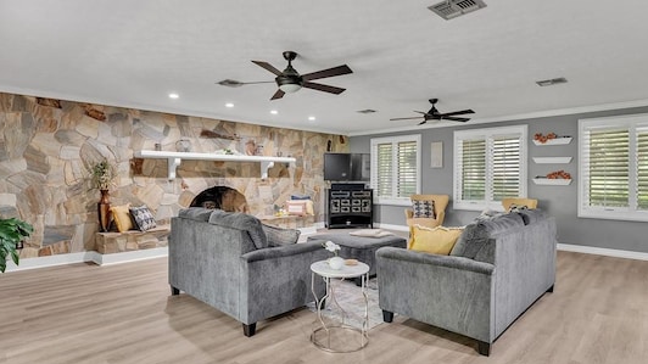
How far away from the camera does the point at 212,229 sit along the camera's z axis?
11.5ft

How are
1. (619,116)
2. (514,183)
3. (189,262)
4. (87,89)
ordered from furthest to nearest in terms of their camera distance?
(514,183)
(619,116)
(87,89)
(189,262)

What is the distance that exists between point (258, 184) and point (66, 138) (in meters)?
3.60

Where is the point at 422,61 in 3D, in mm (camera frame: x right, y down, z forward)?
(1013, -1252, 4060)

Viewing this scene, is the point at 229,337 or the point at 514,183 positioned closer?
the point at 229,337

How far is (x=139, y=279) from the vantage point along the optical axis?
475 centimetres

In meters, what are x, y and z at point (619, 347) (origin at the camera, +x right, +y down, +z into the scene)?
(2.24, 1.26, 3.03)

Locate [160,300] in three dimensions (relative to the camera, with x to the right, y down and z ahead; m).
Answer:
(-1.70, 1.23, 3.99)

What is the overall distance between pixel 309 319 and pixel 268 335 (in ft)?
1.55

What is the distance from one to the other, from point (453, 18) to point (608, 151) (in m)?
5.02

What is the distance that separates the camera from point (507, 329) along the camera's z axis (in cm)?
334

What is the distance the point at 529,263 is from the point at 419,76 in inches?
92.9

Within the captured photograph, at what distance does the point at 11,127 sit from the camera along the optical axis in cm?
512

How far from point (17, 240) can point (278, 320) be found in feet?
10.6

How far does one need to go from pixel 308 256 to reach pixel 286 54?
192 centimetres

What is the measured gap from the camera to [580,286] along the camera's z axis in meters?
4.66

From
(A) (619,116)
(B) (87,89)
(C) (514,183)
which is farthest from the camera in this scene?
(C) (514,183)

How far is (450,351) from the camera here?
2.93m

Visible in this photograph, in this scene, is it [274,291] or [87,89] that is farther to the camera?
[87,89]

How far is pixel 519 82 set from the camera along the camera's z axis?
4.92m

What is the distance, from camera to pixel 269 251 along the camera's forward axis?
3.26 meters

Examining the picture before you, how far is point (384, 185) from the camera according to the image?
955 cm

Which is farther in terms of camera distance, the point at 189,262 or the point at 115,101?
the point at 115,101
